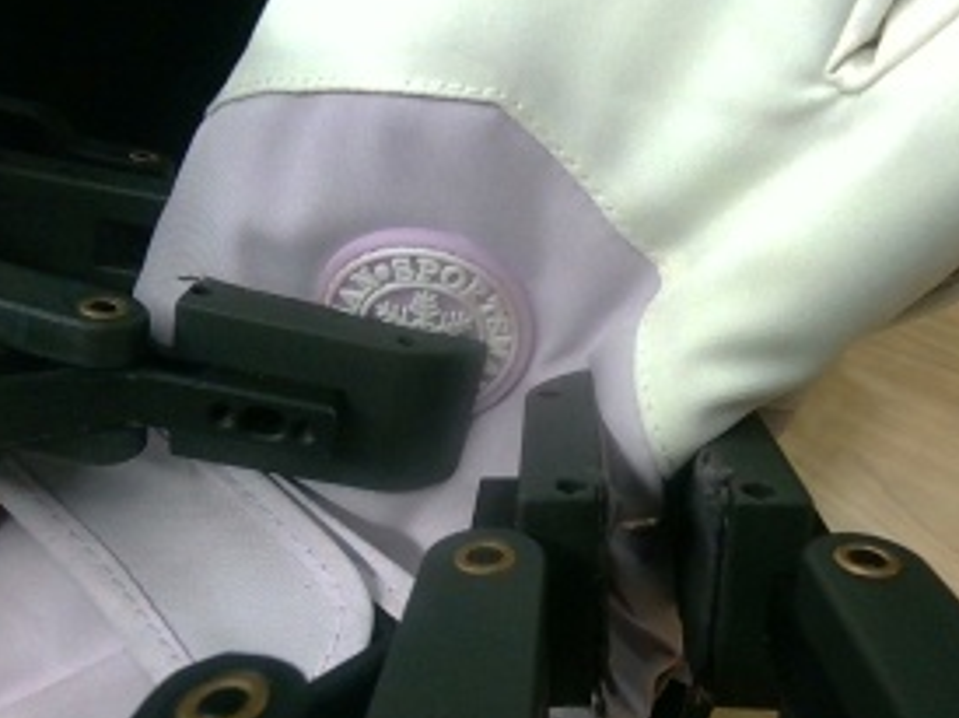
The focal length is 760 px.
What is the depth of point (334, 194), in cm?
8.6
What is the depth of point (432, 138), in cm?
8.2
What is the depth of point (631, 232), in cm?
8.5
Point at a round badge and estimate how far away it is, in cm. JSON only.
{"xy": [414, 278], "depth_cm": 8.9}
